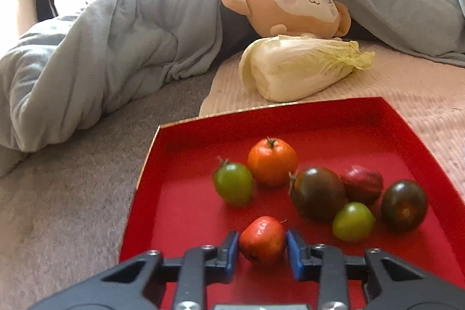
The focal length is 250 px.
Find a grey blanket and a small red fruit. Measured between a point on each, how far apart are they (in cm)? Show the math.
Grey blanket: pixel (154, 30), depth ≈ 38.0 cm
Small red fruit: pixel (262, 242), depth ≈ 13.9 cm
Offset in the image plane ≈ 37.2 cm
Depth offset = 38.0 − 13.9 = 24.1 cm
Straight-line distance = √(offset in the image plane² + depth offset²) = √(37.2² + 24.1²) = 44.3 cm
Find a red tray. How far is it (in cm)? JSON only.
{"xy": [178, 212], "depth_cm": 20.0}
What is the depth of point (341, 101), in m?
0.235
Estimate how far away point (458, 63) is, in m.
0.337
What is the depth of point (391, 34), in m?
0.379
